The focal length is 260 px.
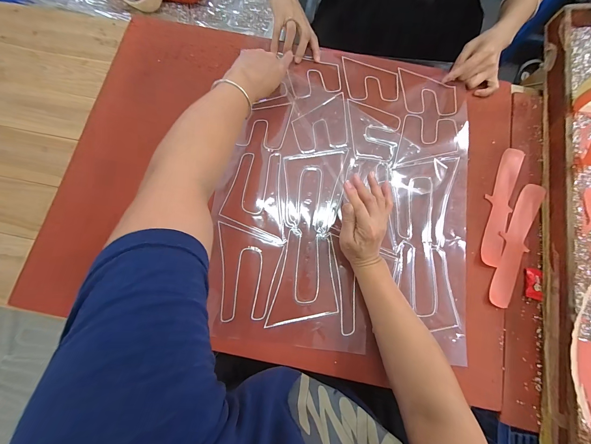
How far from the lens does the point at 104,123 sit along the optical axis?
1.533 ft

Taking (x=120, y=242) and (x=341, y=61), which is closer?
(x=120, y=242)

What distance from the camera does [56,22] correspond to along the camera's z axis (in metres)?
0.539

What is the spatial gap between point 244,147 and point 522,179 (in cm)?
51.1

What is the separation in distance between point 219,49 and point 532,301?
741 mm

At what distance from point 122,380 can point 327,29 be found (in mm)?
887

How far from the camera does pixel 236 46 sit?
1.739 ft

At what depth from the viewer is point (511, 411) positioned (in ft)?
1.292

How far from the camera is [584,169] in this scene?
47.6cm

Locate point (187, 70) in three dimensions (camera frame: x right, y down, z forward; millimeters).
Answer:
(-216, -305, 516)

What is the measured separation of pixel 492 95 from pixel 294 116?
39.1 centimetres

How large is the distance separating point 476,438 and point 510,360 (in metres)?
0.215

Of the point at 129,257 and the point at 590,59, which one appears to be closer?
the point at 129,257

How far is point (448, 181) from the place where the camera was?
455 mm

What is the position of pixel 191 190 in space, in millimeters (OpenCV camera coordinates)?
(-103, -31, 254)

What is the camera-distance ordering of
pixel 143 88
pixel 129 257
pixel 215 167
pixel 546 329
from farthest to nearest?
pixel 143 88 > pixel 546 329 > pixel 215 167 > pixel 129 257

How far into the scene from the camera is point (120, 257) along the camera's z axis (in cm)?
18.8

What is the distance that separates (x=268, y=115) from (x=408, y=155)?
0.888 feet

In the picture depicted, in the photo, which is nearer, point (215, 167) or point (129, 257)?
point (129, 257)

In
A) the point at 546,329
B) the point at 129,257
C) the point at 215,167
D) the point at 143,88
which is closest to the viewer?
the point at 129,257

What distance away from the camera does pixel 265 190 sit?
1.522ft

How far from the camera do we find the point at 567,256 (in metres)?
0.406

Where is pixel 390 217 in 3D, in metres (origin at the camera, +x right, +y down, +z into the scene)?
(0.166, -0.009, 0.448)
